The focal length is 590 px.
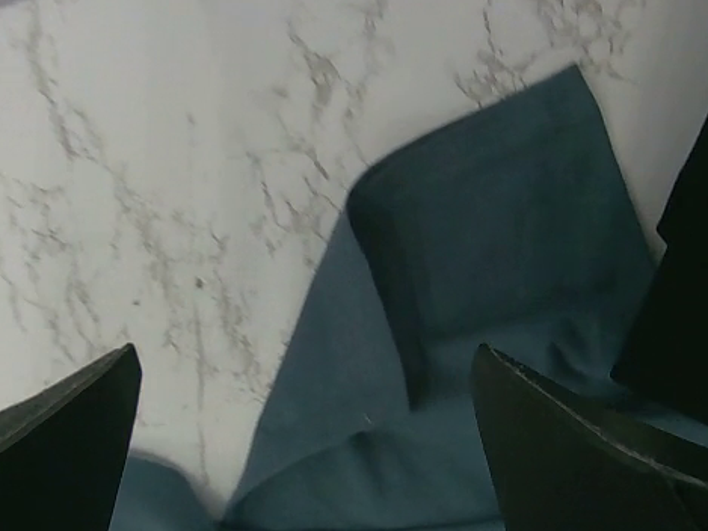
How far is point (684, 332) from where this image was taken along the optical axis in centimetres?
19.9

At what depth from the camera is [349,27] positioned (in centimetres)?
27.3

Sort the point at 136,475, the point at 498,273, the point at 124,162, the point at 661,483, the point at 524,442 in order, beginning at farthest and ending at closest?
the point at 124,162 → the point at 136,475 → the point at 498,273 → the point at 524,442 → the point at 661,483

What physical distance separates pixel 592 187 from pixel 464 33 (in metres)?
0.09

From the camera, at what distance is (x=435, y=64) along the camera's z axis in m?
0.26

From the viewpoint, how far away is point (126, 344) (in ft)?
0.95

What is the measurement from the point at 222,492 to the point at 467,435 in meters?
0.12

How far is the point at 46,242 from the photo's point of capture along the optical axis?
313 mm

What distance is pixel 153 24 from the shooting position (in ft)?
1.00

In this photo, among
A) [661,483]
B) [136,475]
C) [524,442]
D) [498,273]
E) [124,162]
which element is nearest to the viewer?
[661,483]

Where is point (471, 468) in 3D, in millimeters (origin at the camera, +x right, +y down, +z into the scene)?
(47, 82, 238)

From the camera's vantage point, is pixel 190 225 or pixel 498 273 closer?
pixel 498 273

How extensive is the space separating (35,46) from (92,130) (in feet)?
0.23

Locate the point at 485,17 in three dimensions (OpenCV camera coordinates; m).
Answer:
(0.055, -0.105, 0.256)

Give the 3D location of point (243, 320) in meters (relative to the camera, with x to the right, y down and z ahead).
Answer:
(-0.052, 0.026, 0.274)

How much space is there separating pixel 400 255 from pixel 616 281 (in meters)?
0.08

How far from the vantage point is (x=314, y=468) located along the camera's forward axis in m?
0.26

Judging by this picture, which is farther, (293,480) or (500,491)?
(293,480)

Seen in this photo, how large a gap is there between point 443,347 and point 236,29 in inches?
7.21

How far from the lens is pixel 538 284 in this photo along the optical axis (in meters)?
0.24

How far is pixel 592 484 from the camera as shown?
89 millimetres

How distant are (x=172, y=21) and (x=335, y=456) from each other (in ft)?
0.76

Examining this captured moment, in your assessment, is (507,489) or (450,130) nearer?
(507,489)
